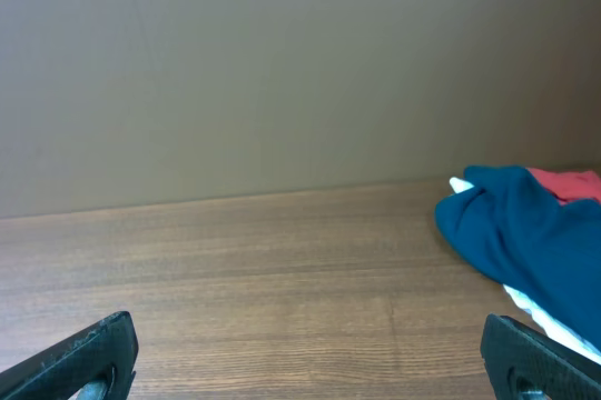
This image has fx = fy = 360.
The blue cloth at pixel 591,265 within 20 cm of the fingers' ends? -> No.
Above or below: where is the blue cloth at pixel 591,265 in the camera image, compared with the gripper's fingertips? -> Above.
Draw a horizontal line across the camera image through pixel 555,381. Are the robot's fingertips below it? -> No.
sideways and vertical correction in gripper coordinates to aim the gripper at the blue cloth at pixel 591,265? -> 24.2 cm right, 11.4 cm down.
